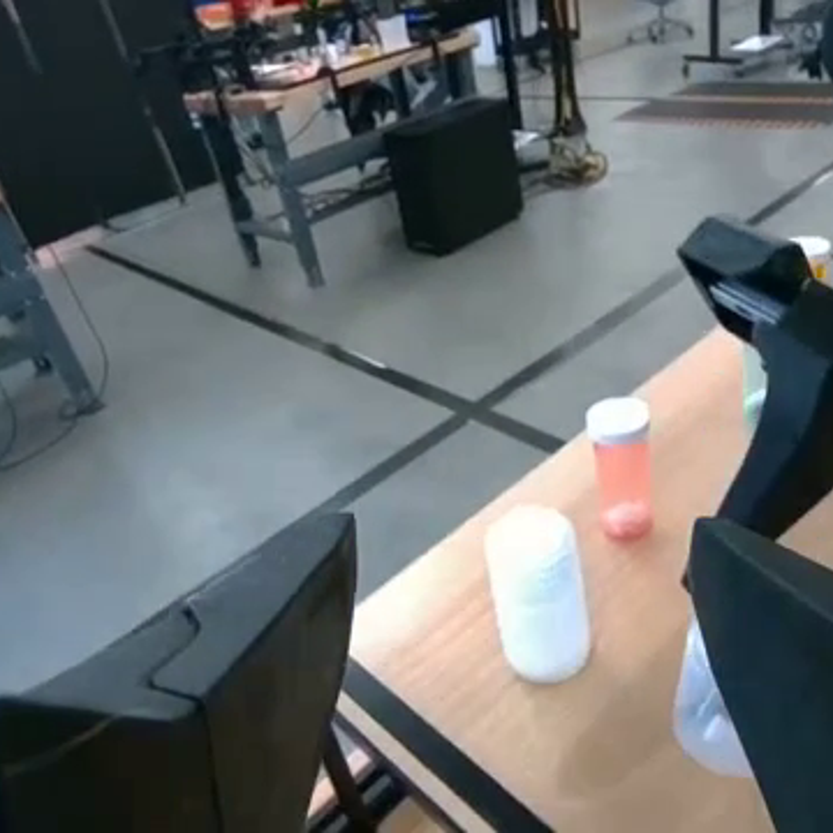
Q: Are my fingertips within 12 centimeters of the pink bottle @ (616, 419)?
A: No.
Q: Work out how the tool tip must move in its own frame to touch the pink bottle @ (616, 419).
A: Right 5.0 centimeters / down 4.9 centimeters / forward 19.5 centimeters.
